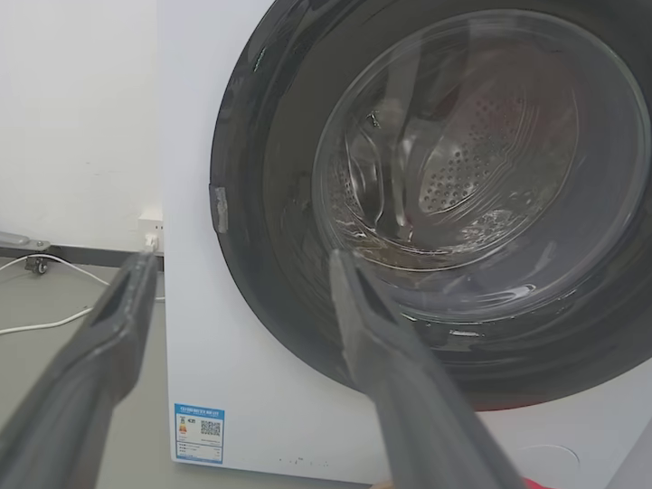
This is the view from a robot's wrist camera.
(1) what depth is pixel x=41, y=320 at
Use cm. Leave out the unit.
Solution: 94.5
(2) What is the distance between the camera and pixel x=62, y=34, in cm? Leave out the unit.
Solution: 89.4
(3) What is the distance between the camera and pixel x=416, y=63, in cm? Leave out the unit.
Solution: 41.5
